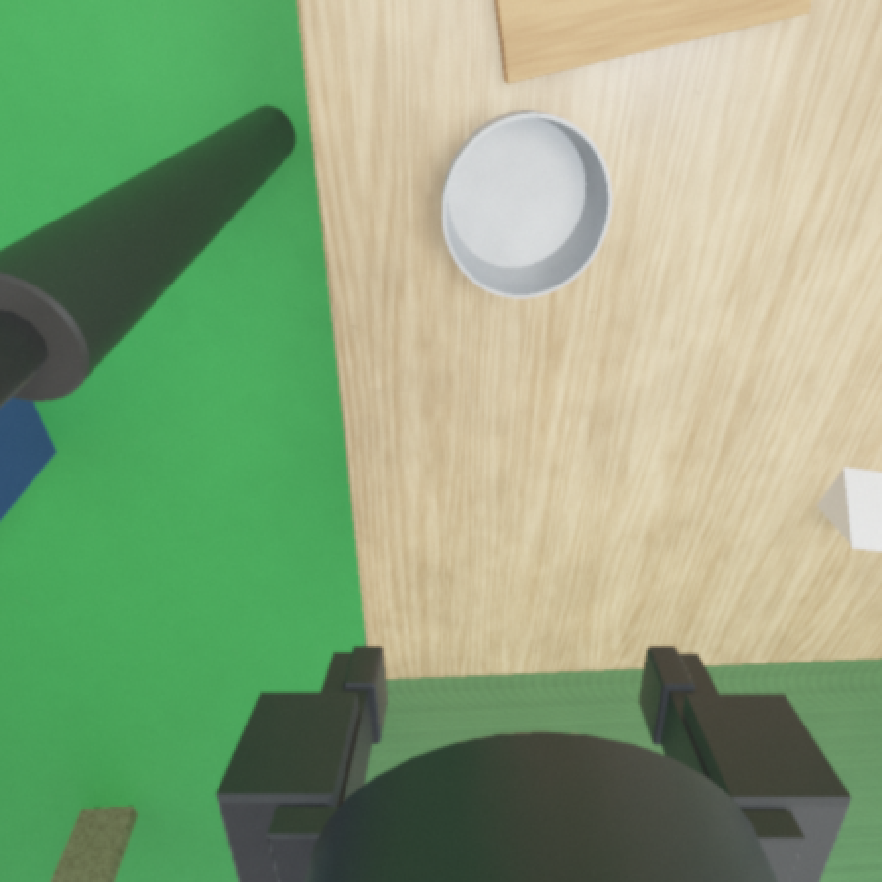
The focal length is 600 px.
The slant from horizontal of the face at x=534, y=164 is 0 deg.
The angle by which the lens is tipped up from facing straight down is 33 deg.
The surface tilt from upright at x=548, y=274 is 5 deg.
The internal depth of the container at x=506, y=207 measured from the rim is 43 mm.
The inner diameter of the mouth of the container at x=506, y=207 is 93 mm.
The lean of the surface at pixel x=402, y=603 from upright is 90 deg.
